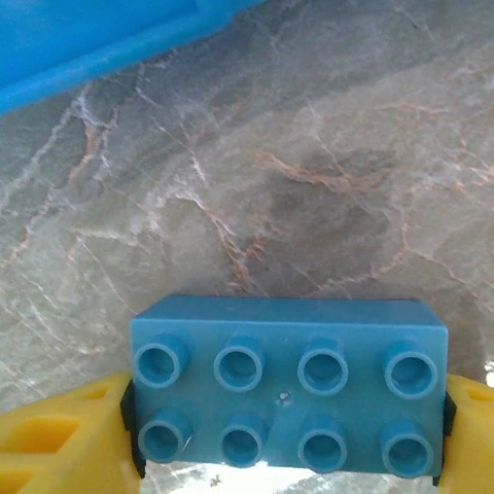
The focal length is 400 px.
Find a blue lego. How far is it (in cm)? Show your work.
Location: (322, 386)
Edges: (134, 383), (444, 390)
Apparent size = √((444 - 134)² + (390 - 383)²) = 310 px
Physical size ≈ 6.3 cm
Depth = focal length × physical size / apparent size = 400 × 6.3 / 310 = 8.1 cm
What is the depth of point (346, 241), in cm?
9.5
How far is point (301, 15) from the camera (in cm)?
9.0
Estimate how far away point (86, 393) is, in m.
0.080
